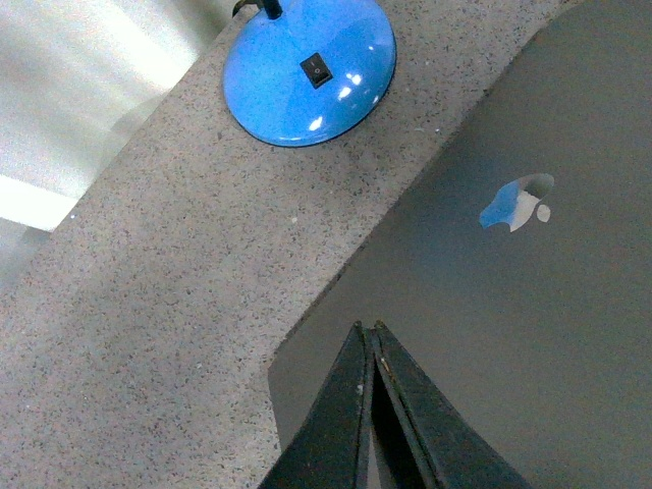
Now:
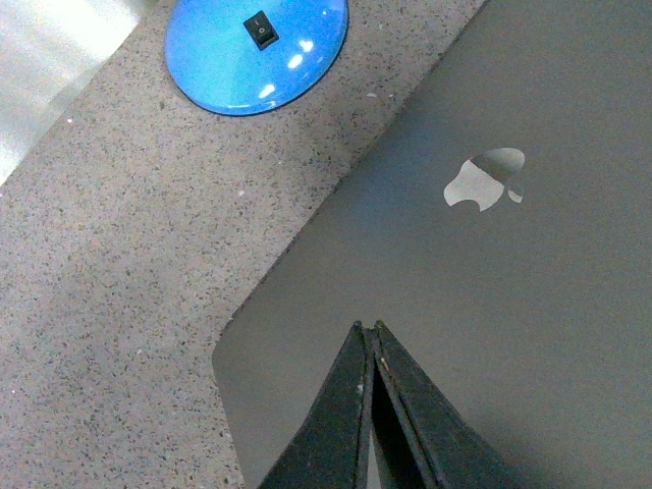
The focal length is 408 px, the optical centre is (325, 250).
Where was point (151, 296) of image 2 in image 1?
[210, 315]
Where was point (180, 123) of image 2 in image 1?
[237, 153]
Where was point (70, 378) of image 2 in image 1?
[136, 388]
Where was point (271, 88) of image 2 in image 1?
[322, 121]
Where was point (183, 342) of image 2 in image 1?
[240, 359]
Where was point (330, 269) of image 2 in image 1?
[379, 295]
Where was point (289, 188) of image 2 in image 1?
[340, 217]
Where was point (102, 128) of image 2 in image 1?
[164, 156]
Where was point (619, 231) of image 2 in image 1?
out of view
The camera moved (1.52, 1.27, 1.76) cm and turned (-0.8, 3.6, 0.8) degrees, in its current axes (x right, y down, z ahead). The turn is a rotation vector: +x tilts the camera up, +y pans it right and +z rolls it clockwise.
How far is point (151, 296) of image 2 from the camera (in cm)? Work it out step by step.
In image 1: (210, 315)
Lens distortion: small
With the camera's turn undone = (210, 315) rotated by (0.8, -3.6, -0.8) degrees = (183, 312)
Disparity in x = 183 - 151 = 32 px
Pixels from centre = 183 - 325 = -142 px
Depth = (focal length * move right - pixels from centre * move ahead) / disparity = (408 * 1.52 - (-142) * 1.76) / 32 = (620.16 - (-249.92)) / 32 = 870.08 / 32 = 27.2 cm
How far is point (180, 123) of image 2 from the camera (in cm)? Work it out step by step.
In image 1: (237, 153)
Lens distortion: small
With the camera's turn undone = (237, 153) rotated by (0.8, -3.6, -0.8) degrees = (208, 147)
Disparity in x = 208 - 180 = 28 px
Pixels from centre = 208 - 325 = -117 px
Depth = (focal length * move right - pixels from centre * move ahead) / disparity = (408 * 1.52 - (-117) * 1.76) / 28 = (620.16 - (-205.92)) / 28 = 826.08 / 28 = 29.5 cm
